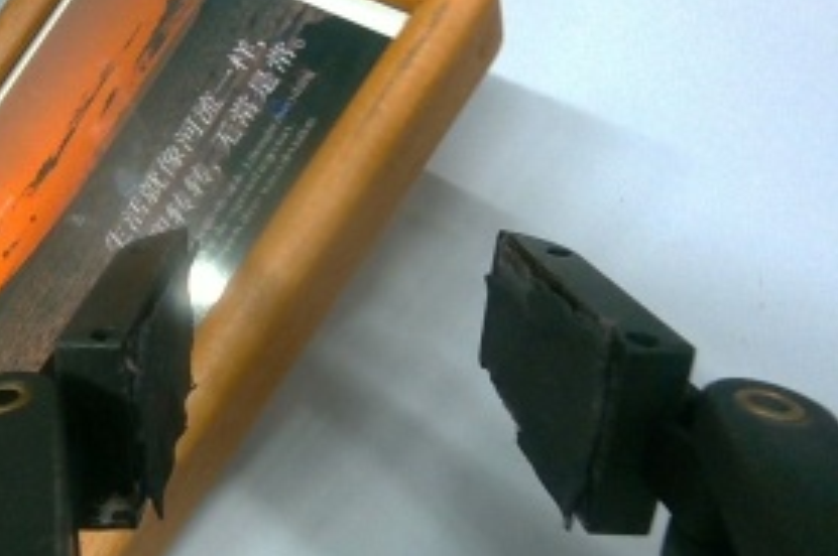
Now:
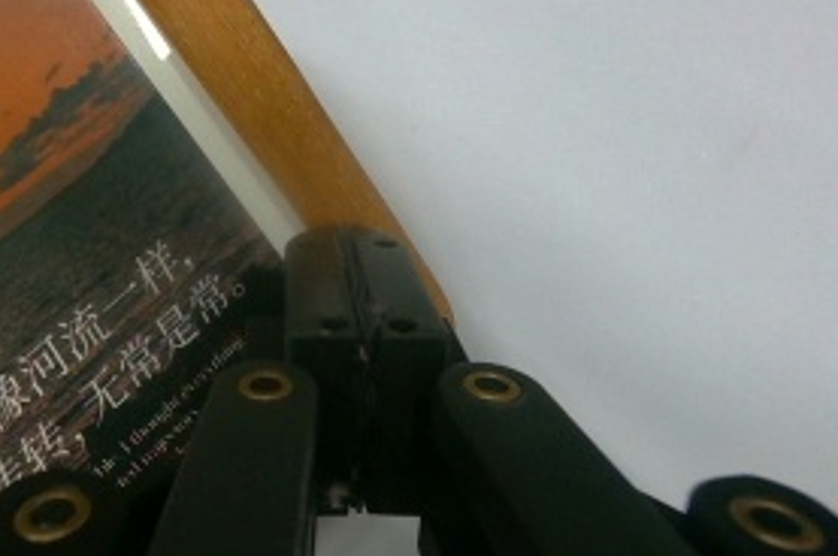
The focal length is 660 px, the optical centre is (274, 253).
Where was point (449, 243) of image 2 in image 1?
[602, 109]
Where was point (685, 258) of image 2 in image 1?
[829, 92]
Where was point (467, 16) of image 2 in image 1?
out of view
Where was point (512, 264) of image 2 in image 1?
[661, 117]
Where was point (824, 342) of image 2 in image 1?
out of view
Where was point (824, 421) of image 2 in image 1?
out of view
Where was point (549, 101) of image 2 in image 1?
out of view
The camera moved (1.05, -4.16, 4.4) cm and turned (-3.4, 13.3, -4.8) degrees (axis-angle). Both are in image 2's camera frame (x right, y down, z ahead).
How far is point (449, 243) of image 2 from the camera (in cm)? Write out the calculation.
In image 1: (602, 109)
Lens distortion: small
Corrected for the turn = (602, 109) rotated by (3.4, -13.3, 4.8) degrees = (442, 101)
Shift in y = 101 − 243 = -142 px
Pixels from centre = 101 − 253 = -152 px
Depth = (focal length × move down − pixels from centre × move ahead) ÷ shift = (660 × (-4.16) − (-152) × 4.4) ÷ (-142) = (-2745.6 − (-668.8)) ÷ (-142) = -2076.8 ÷ (-142) = 14.6 cm
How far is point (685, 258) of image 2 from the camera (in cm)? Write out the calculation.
In image 1: (829, 92)
Lens distortion: small
Corrected for the turn = (829, 92) rotated by (3.4, -13.3, 4.8) degrees = (623, 112)
Shift in y = 112 − 258 = -146 px
Pixels from centre = 112 − 253 = -141 px
Depth = (focal length × move down − pixels from centre × move ahead) ÷ shift = (660 × (-4.16) − (-141) × 4.4) ÷ (-146) = (-2745.6 − (-620.4)) ÷ (-146) = -2125.2 ÷ (-146) = 14.6 cm
